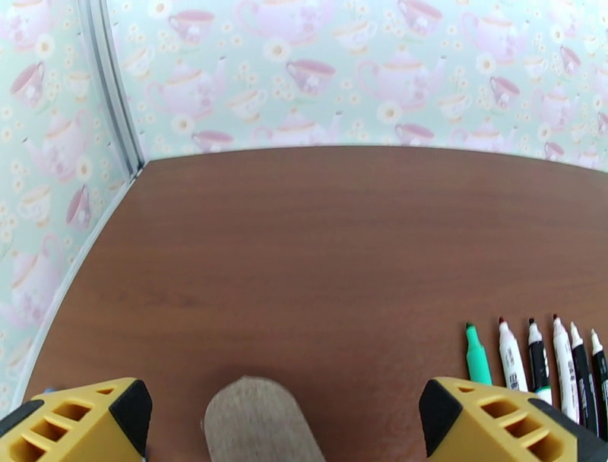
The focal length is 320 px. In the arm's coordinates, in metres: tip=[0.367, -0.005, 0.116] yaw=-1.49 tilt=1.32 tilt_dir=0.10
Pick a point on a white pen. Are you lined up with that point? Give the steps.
White pen: pixel (514, 371)
Going straight down, the gripper lands at: (304, 442)
Error right in the image ≈ 0.151 m
Error up in the image ≈ 0.027 m
Image right, in the arm's axes = (cos(yaw), sin(yaw)) = (cos(-1.49), sin(-1.49)) = (0.081, -0.997)
Image up, in the arm's axes = (-sin(yaw), cos(yaw)) = (0.997, 0.081)
Move = error right * image right + error up * image up = 0.151 * (0.081, -0.997) + 0.027 * (0.997, 0.081) = (0.039, -0.148) m
Goal = tip + move = (0.367, -0.005) + (0.039, -0.148) = (0.406, -0.153) m
Distance to move = sqrt(0.039^2 + (-0.148)^2) = 0.153 m
Lined up (within 0.02 m)? 0.153 >= 0.02, so no
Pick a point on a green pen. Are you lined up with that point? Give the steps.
Green pen: pixel (478, 365)
Going straight down, the gripper lands at: (304, 442)
Error right in the image ≈ 0.123 m
Error up in the image ≈ 0.040 m
Image right, in the arm's axes = (cos(yaw), sin(yaw)) = (cos(-1.49), sin(-1.49)) = (0.081, -0.997)
Image up, in the arm's axes = (-sin(yaw), cos(yaw)) = (0.997, 0.081)
Move = error right * image right + error up * image up = 0.123 * (0.081, -0.997) + 0.040 * (0.997, 0.081) = (0.050, -0.119) m
Goal = tip + move = (0.367, -0.005) + (0.050, -0.119) = (0.417, -0.124) m
Distance to move = sqrt(0.050^2 + (-0.119)^2) = 0.129 m
Lined up (within 0.02 m)? 0.129 >= 0.02, so no
